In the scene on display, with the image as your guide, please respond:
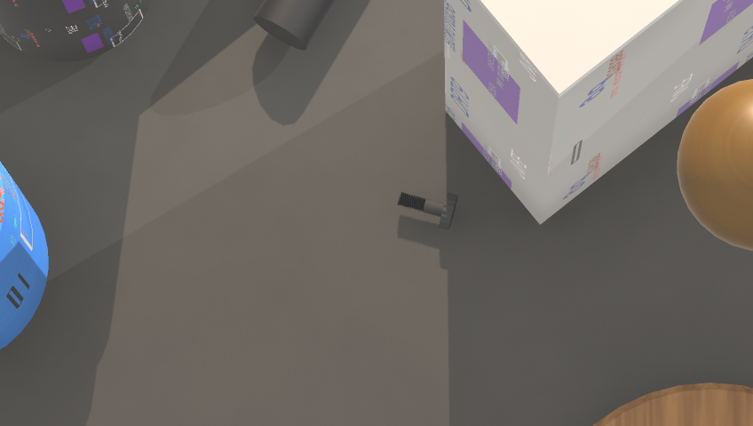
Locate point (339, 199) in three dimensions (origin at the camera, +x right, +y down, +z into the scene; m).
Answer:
(-0.015, -0.006, 1.144)

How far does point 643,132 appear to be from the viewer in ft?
3.679

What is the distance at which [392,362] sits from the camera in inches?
44.49

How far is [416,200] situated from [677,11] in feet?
0.693

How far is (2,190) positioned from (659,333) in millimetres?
273

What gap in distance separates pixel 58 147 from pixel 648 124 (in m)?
0.237

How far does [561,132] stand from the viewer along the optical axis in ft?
3.265

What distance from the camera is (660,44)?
0.983 meters

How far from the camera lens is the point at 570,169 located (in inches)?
42.37

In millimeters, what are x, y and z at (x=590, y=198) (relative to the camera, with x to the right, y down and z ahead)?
(85, -6, 1141)

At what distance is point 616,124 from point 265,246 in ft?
0.532

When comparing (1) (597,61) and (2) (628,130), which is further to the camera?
(2) (628,130)

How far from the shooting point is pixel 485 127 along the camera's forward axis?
1.096m

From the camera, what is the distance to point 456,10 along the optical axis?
986 millimetres

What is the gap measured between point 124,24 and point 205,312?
0.119 meters

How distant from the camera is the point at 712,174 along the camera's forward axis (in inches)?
35.85

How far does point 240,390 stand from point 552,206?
14.3 cm

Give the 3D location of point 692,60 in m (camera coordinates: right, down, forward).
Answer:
(0.117, -0.056, 1.057)

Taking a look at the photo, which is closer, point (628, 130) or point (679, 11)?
point (679, 11)

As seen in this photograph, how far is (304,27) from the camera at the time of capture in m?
1.136

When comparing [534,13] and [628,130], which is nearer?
[534,13]
